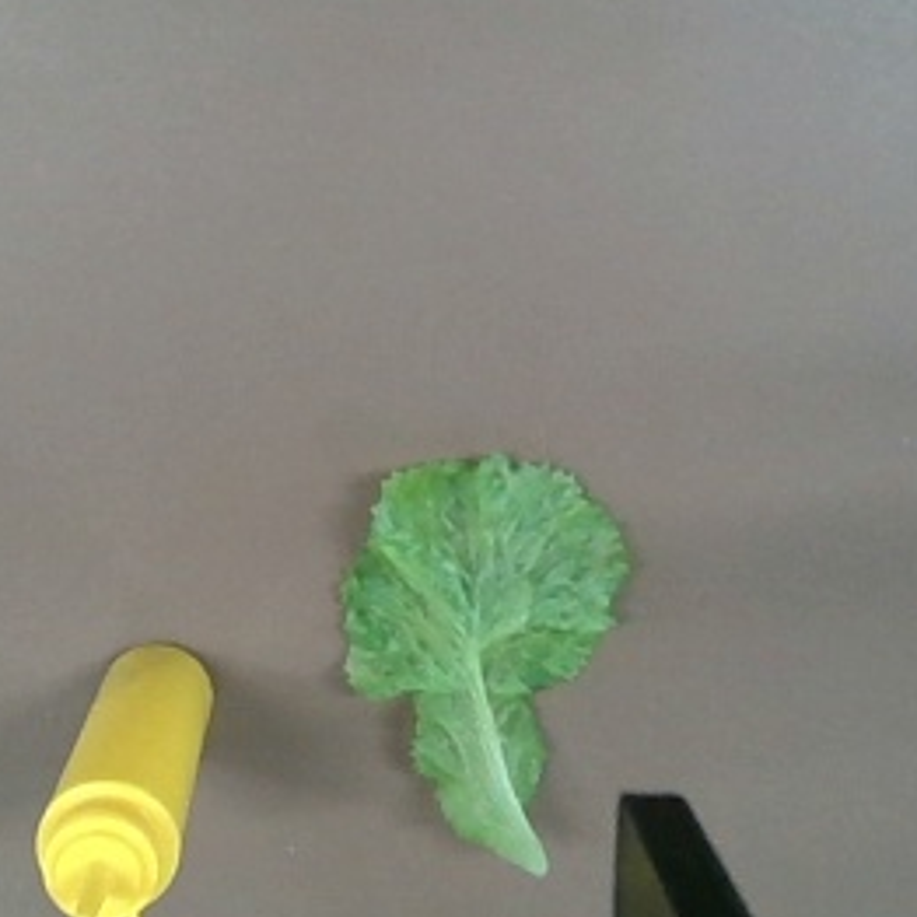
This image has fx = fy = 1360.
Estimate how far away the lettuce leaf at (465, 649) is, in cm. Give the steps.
Real span ≈ 13.7 cm
Edges: (429, 778), (517, 465)
Span in pixels = sqrt((517 - 429)^2 + (778 - 465)^2) = 325 px
Depth = focal length * real span / span in pixels = 1360 * 13.7 / 325 = 57.3 cm
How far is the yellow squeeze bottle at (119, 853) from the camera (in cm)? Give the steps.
Real span ≈ 4.5 cm
Edges: (40, 855), (179, 852)
Span in pixels = sqrt((179 - 40)^2 + (855 - 852)^2) = 139 px
Depth = focal length * real span / span in pixels = 1360 * 4.5 / 139 = 44.0 cm
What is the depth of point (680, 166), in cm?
54.5
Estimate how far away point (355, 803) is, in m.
0.586
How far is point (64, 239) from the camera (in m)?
0.552
